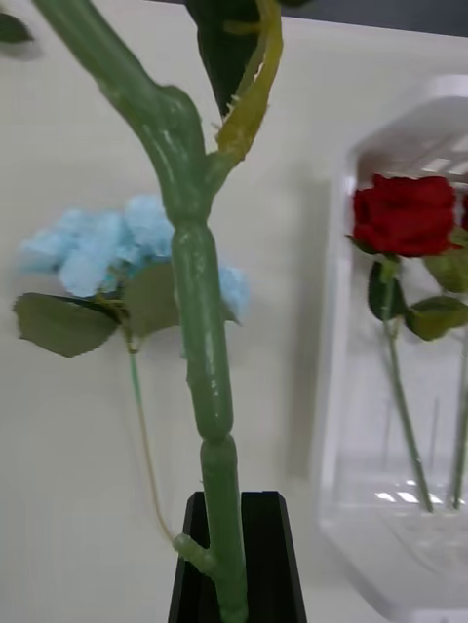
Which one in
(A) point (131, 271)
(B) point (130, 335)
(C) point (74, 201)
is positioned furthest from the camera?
(C) point (74, 201)

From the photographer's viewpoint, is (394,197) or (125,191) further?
(125,191)

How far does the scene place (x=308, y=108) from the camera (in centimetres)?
35.2

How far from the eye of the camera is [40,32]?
32.8cm

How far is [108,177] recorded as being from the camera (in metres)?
0.339

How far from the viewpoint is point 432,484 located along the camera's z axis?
363mm

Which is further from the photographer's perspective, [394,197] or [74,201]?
[74,201]

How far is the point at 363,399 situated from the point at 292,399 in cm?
6.5

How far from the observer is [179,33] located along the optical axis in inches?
13.39

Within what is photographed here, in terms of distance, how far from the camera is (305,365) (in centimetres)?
36.0

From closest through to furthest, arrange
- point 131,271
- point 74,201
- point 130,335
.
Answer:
point 131,271 → point 130,335 → point 74,201

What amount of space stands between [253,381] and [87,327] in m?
0.155

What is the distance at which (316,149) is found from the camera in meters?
0.354

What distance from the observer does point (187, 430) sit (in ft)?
1.155

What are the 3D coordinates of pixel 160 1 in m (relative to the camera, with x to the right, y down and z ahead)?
(-0.062, -0.283, 0.344)

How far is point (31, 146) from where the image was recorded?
1.092ft

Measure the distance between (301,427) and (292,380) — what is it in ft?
0.153

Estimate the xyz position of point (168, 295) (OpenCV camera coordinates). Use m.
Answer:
(-0.044, -0.013, 0.276)

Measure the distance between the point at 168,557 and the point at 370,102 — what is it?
0.466m

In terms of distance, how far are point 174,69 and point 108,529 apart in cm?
42.2

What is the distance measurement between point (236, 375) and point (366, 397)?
4.84 inches

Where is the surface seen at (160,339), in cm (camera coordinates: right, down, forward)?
(-6.2, 2.4, 34.8)

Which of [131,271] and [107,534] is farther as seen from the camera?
[107,534]
